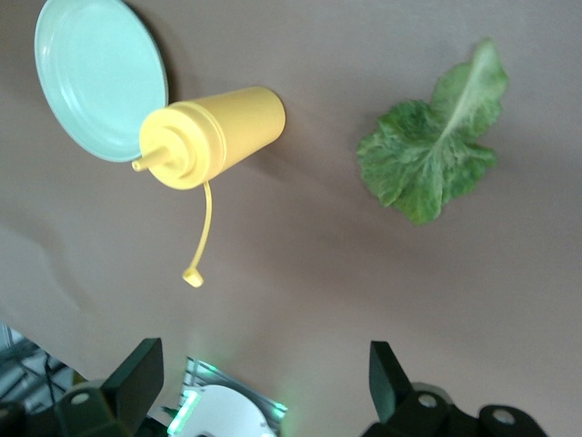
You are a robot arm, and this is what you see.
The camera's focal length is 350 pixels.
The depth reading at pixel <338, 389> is fifty-four centimetres.
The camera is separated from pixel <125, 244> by fifty-seven centimetres.
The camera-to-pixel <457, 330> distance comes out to forty-two centimetres.
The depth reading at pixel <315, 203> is forty-two centimetres.
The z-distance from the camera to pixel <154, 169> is twenty-seven centimetres.
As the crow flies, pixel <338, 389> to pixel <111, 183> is forty-six centimetres.
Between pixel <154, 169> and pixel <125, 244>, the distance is thirty-six centimetres.
